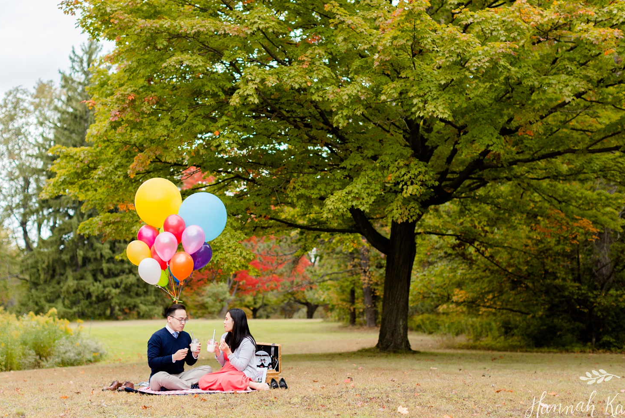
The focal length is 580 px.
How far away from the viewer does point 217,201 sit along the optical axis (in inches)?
354

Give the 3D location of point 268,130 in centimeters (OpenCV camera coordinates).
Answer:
(-99, -175, 1284)

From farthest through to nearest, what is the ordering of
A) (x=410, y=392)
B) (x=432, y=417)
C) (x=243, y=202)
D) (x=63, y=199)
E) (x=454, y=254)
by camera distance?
1. (x=63, y=199)
2. (x=454, y=254)
3. (x=243, y=202)
4. (x=410, y=392)
5. (x=432, y=417)

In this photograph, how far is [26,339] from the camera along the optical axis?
1425 centimetres

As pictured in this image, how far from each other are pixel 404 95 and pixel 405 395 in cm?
638

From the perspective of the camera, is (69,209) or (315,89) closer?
(315,89)

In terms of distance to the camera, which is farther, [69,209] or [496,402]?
[69,209]

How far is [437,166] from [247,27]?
5.79m

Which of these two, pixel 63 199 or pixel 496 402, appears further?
pixel 63 199

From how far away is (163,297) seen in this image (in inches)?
1540

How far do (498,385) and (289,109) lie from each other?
276 inches

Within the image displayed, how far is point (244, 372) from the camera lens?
7.91 meters

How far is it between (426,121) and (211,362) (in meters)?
8.28

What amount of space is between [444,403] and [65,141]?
110 feet

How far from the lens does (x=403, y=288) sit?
1537 cm

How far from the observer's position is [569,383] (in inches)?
357

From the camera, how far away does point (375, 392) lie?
7.75 meters

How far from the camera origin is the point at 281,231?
15.3 m

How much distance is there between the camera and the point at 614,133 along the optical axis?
12.7 meters

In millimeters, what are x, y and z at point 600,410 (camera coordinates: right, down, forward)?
(3145, 2195, 6570)

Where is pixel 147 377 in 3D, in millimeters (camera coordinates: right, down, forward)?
(-3078, 3129, 10762)

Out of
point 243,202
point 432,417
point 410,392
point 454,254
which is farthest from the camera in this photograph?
point 454,254

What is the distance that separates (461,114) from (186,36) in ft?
19.2
